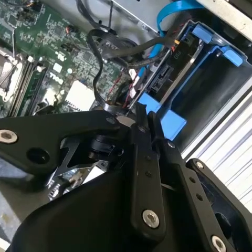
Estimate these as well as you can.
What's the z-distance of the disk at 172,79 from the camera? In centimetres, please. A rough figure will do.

19 centimetres

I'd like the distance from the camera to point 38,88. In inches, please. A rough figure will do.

15 inches

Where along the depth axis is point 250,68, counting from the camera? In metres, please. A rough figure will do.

0.17 metres

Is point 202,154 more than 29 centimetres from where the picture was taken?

Yes

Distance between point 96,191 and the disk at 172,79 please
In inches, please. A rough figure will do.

6 inches

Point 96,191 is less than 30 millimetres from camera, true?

No

